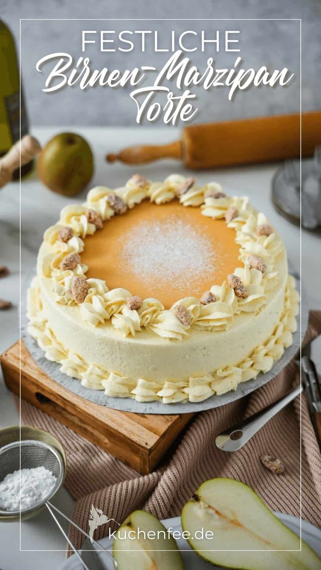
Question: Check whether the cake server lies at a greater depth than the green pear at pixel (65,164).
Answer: no

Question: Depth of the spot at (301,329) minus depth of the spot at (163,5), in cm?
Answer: -31.2 cm

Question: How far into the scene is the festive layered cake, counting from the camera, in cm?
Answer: 88.2 cm

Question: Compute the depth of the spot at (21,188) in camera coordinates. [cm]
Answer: 119.6 cm

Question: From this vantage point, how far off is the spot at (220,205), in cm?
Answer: 97.4 cm

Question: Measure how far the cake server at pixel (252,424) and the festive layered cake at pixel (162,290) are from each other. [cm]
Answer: 15.6 cm

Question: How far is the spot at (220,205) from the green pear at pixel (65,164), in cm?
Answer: 24.9 cm

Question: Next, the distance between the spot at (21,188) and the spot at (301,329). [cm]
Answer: 45.7 cm

